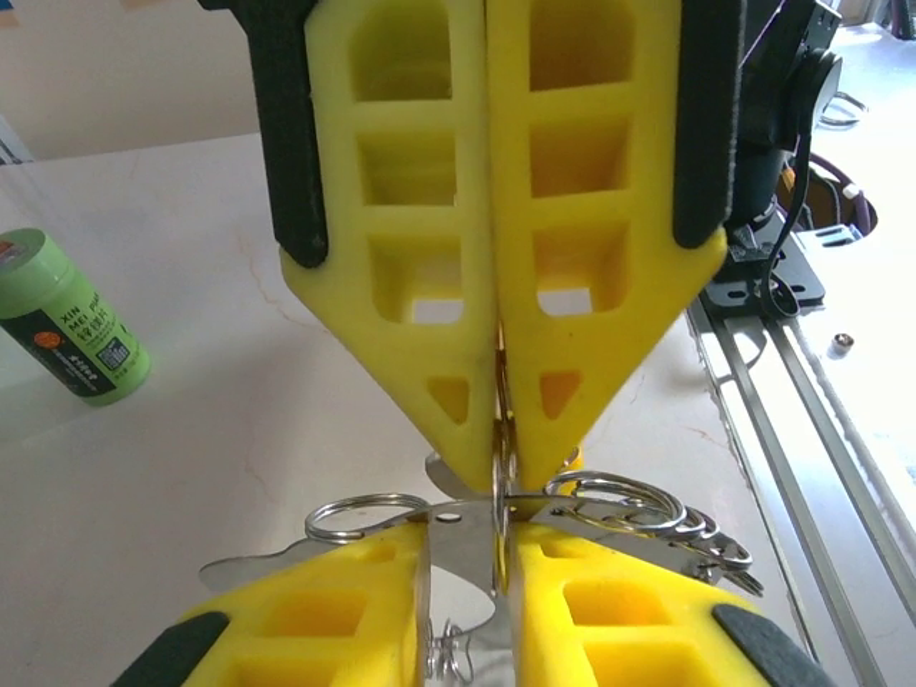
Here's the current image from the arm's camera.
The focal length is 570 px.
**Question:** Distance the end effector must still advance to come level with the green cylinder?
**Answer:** 0.22 m

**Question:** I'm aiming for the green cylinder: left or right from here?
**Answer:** left

